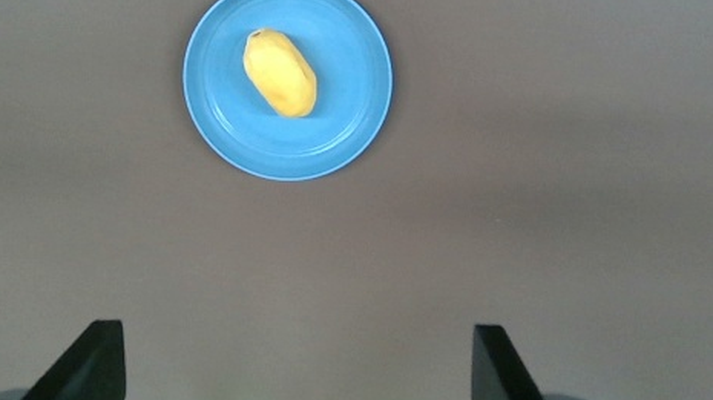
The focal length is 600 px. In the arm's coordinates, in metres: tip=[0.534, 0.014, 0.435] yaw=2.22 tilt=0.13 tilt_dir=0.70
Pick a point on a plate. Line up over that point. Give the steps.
Plate: at (341, 42)
Going straight down, the gripper lands at: (323, 76)
Error right in the picture ≈ 0.018 m
Error up in the picture ≈ 0.033 m
Picture right, in the arm's axes = (cos(yaw), sin(yaw)) = (cos(2.22), sin(2.22)) = (-0.605, 0.797)
Picture up, in the arm's axes = (-sin(yaw), cos(yaw)) = (-0.797, -0.605)
Move = error right × picture right + error up × picture up = 0.018 × (-0.605, 0.797) + 0.033 × (-0.797, -0.605) = (-0.037, -0.006) m
New position = tip + move = (0.534, 0.014) + (-0.037, -0.006) = (0.497, 0.008) m
Length of the move = √((-0.037)² + (-0.006)²) = 0.037 m
Already lined up (within 0.02 m)? 0.037 ≥ 0.02, so no
